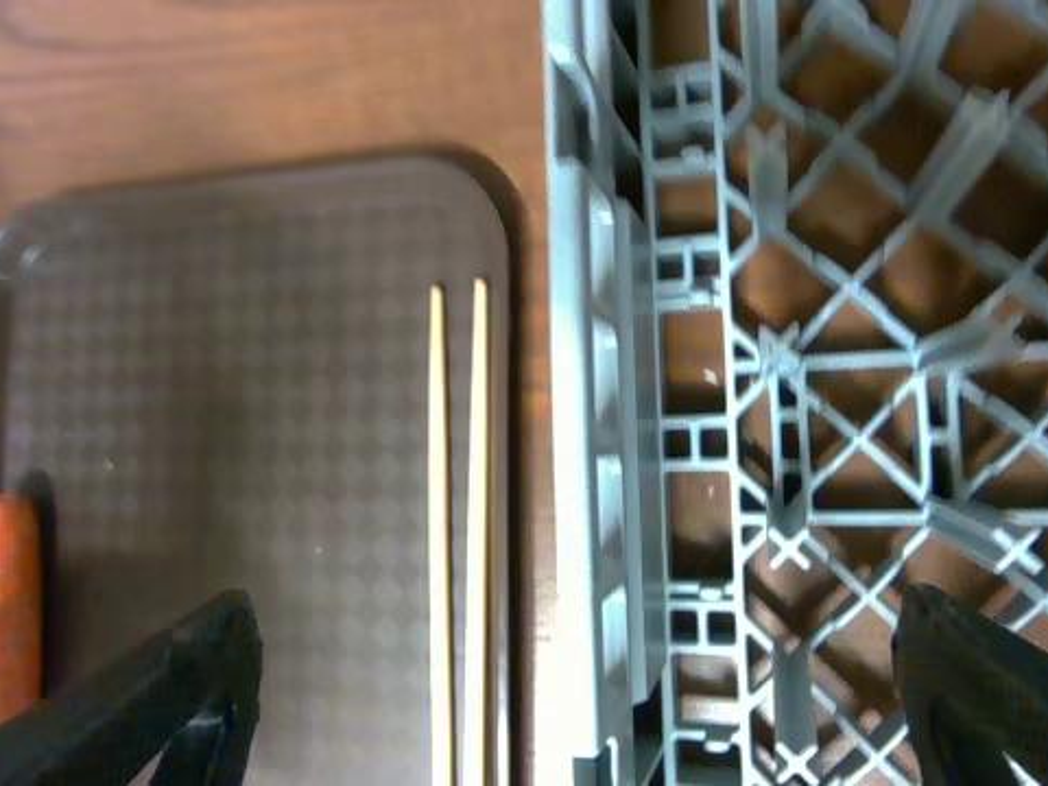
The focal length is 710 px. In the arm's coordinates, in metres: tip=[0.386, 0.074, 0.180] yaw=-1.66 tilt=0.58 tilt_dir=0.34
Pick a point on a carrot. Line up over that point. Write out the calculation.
Carrot: pixel (3, 557)
Spot straight below the gripper: (710, 524)
Offset right in the picture ≈ -0.332 m
Offset up in the picture ≈ -0.027 m
Picture right, in the arm's axes = (cos(yaw), sin(yaw)) = (cos(-1.66), sin(-1.66)) = (-0.089, -0.996)
Picture up, in the arm's axes = (-sin(yaw), cos(yaw)) = (0.996, -0.089)
Move = offset right × picture right + offset up × picture up = -0.332 × (-0.089, -0.996) + (-0.027) × (0.996, -0.089) = (0.003, 0.333) m
Goal = tip + move = (0.386, 0.074) + (0.003, 0.333) = (0.389, 0.407) m
Length of the move = √(0.003² + 0.333²) = 0.333 m
Lined up to begin with (within 0.02 m)? 0.333 ≥ 0.02, so no
